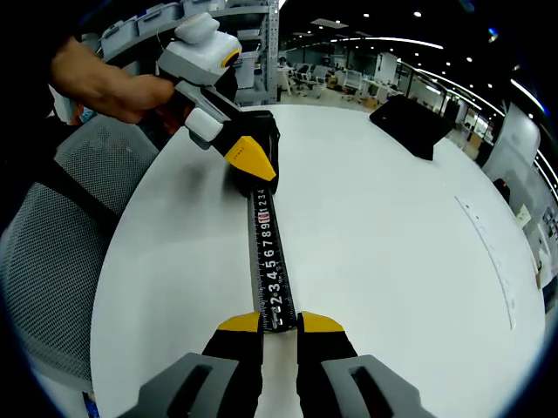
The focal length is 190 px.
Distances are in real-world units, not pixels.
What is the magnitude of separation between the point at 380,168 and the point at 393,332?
0.25 m

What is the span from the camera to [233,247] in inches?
6.60

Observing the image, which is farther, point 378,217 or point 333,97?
point 333,97

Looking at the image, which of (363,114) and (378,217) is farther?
(363,114)

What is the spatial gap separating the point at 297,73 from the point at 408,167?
437.7 centimetres

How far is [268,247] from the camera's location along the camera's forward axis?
14.4 cm

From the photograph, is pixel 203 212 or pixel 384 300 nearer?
pixel 384 300

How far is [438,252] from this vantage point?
0.17 metres

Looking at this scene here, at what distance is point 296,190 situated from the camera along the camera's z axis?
222 millimetres

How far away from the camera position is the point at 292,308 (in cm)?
11.3

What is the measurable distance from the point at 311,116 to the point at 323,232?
0.37 meters

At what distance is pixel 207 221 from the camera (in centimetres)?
18.7

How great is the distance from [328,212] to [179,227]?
0.543ft

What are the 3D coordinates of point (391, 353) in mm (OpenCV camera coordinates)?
(92, 111, 104)

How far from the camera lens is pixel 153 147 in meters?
0.29

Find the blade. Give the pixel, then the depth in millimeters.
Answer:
[266,244], 146 millimeters

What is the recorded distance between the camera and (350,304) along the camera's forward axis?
0.447 ft

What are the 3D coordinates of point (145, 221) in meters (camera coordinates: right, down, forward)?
(-0.168, 0.000, 0.183)
